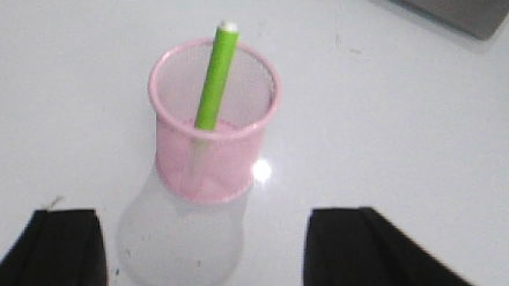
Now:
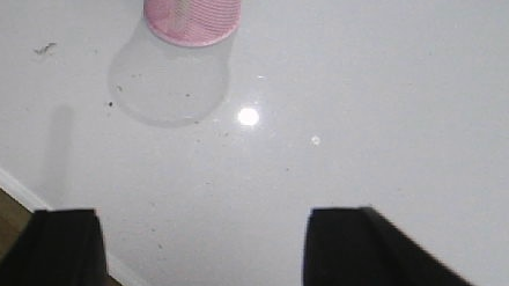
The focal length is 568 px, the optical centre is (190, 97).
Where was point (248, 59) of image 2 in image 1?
[262, 221]
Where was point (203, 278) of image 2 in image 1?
out of view
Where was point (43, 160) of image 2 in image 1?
out of view
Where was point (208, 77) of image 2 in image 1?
[221, 240]
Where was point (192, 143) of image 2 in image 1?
out of view
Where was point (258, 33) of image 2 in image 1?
[274, 189]
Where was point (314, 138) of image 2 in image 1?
out of view
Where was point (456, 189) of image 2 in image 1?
out of view
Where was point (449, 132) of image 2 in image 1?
out of view
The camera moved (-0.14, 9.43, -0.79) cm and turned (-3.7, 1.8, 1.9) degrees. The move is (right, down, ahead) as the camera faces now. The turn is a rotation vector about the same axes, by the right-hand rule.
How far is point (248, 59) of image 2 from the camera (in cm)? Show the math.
Match in image 1: (262, 221)
Lens distortion: small
Without the rotation = (262, 221) rotated by (3.7, -1.8, -1.9) degrees = (247, 181)
Shift in y = 181 - 59 = 122 px
Pixels from centre = 181 - 97 = 84 px
Depth = (focal length · move down - pixels from centre · move ahead) / shift = (568 · 9.43 - 84 · (-0.79)) / 122 = (5356.24 - (-66.36)) / 122 = 5422.6 / 122 = 44.4 cm
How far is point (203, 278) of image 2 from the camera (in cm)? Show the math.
Match in image 1: out of view, so can't triangulate
Estimated depth ≈ 35.1 cm
